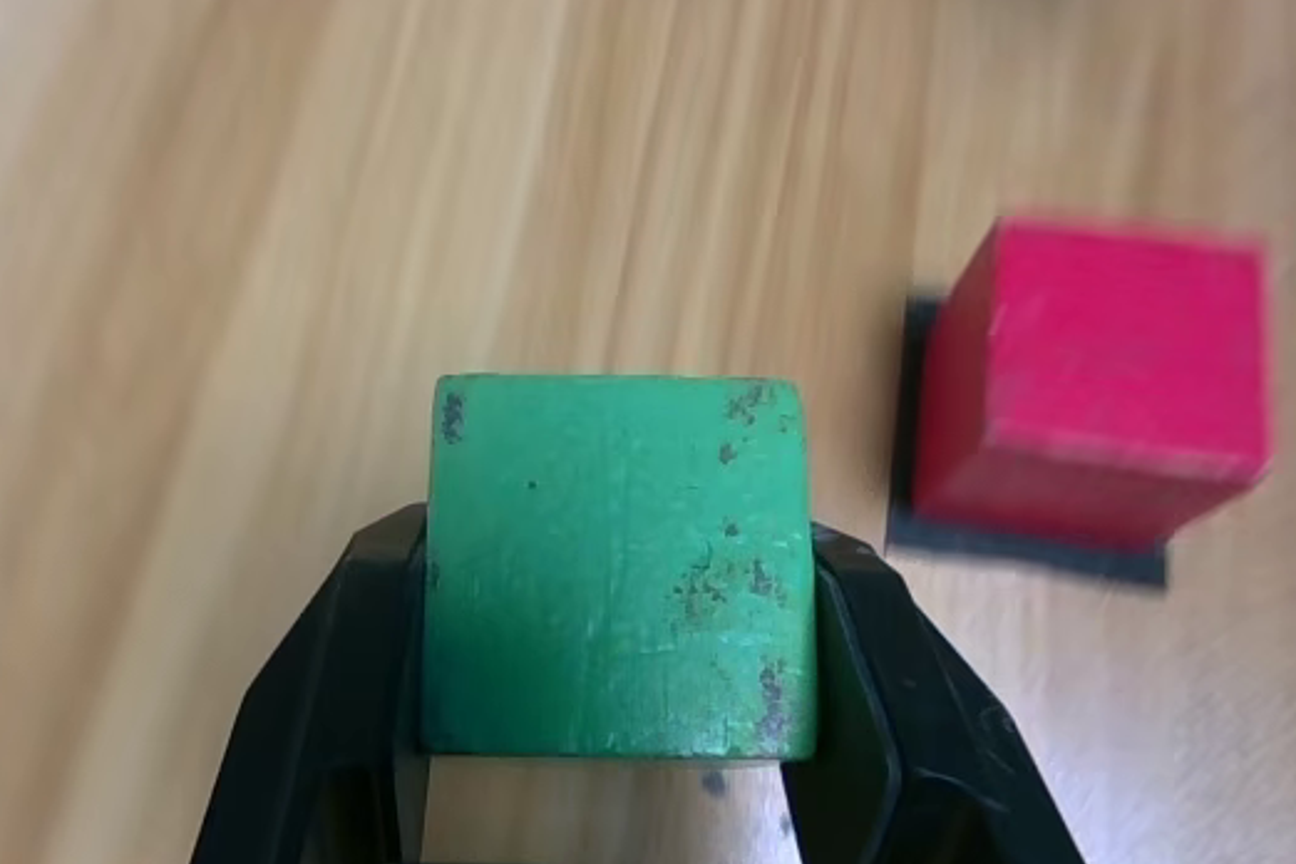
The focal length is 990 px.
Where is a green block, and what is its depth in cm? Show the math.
Pixel: (619, 564)
Edge pixels: (424, 561), (812, 573)
Apparent span = √((812 - 424)² + (573 - 561)²) = 388 px
Physical span ≈ 3.9 cm
Distance = focal length × physical span / apparent span = 990 × 3.9 / 388 = 10.0 cm
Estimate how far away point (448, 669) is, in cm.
9.8
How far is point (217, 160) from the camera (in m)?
0.211
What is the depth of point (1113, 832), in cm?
15.1
